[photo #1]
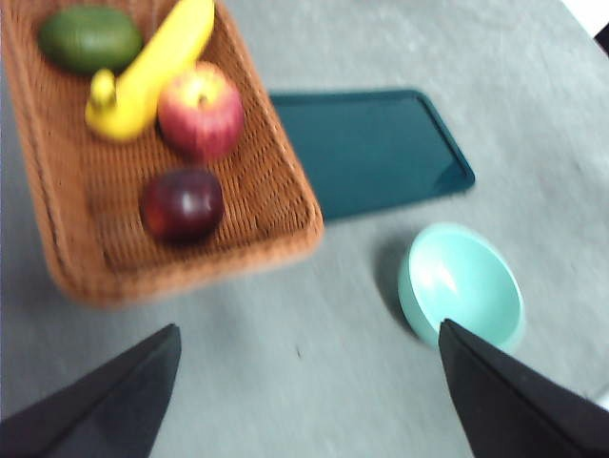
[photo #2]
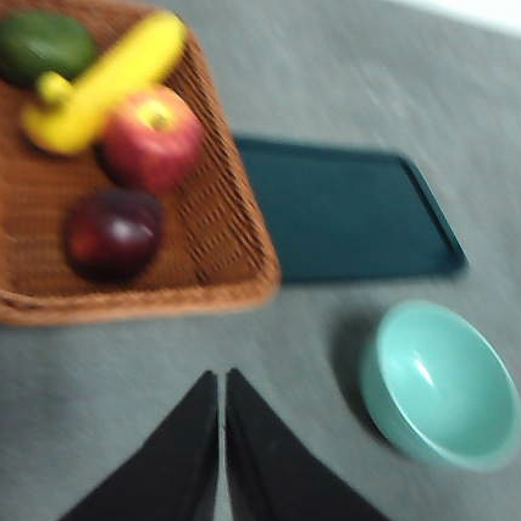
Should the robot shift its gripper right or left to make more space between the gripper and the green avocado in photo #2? Right
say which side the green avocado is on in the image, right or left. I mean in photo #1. Left
